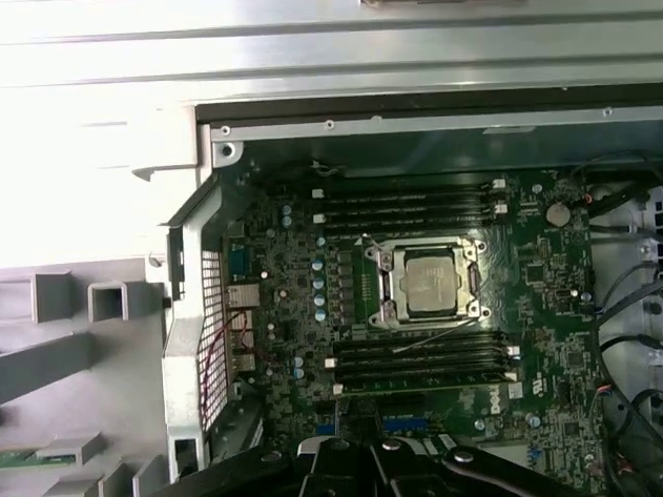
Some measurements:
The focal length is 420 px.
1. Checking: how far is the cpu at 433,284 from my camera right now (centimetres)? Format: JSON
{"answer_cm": 34.0}
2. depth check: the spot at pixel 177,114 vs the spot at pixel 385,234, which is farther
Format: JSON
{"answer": "spot at pixel 385,234"}
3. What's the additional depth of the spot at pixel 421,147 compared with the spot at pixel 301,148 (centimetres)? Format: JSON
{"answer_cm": 3.7}
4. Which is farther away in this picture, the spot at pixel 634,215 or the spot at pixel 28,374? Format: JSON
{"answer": "spot at pixel 634,215"}
